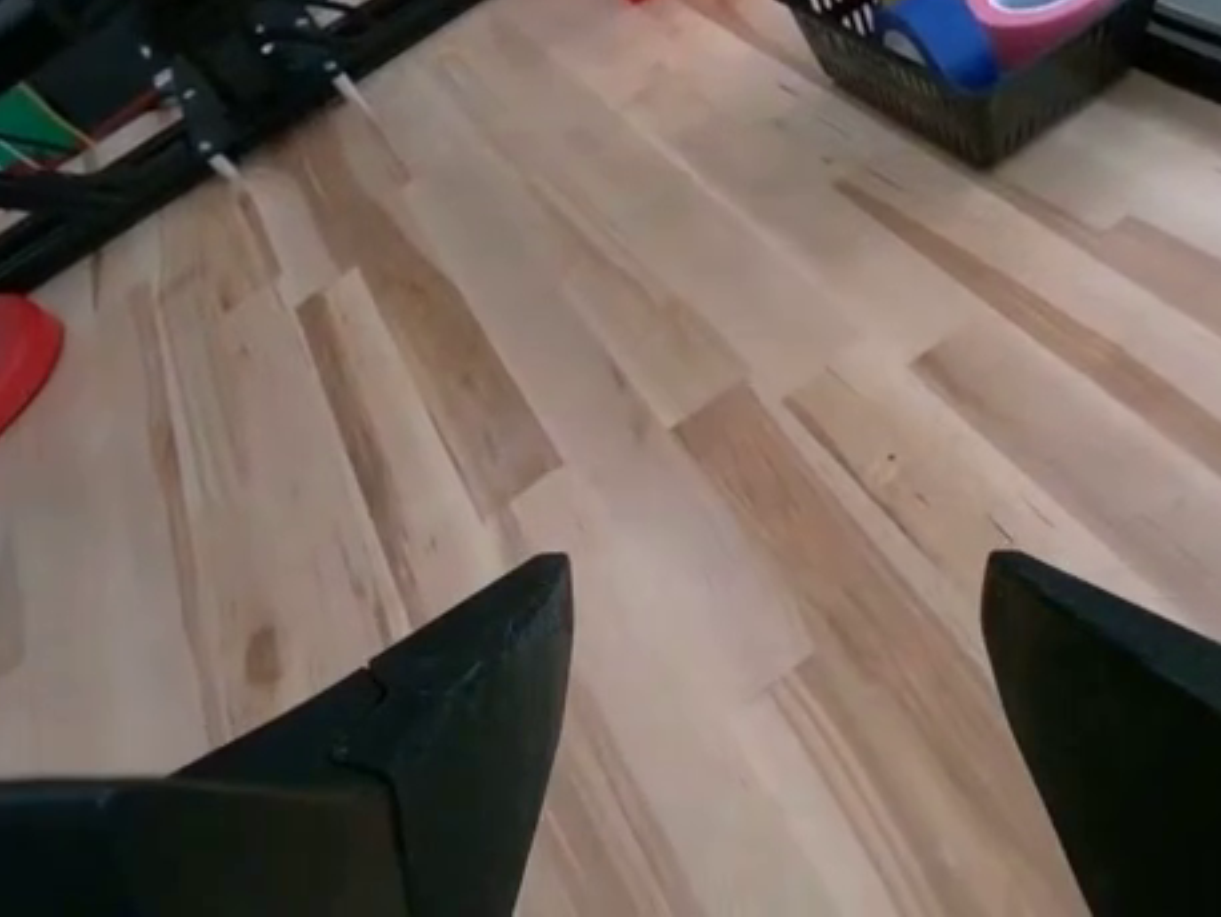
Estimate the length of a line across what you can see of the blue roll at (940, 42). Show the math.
Physical size ≈ 3.0 cm
Edge pixels: (912, 57), (979, 24)
Apparent size = √((979 - 912)² + (57 - 24)²) = 75 px
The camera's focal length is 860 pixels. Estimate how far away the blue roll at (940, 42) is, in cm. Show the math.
Depth = focal length × physical size / apparent size = 860 × 3.0 / 75 = 34.4 cm
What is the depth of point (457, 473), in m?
0.393
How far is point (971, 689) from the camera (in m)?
0.269
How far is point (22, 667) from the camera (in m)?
0.411
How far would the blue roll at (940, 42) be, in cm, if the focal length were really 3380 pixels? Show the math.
Depth = focal length × physical size / apparent size = 3380 × 3.0 / 75 = 135.2 cm
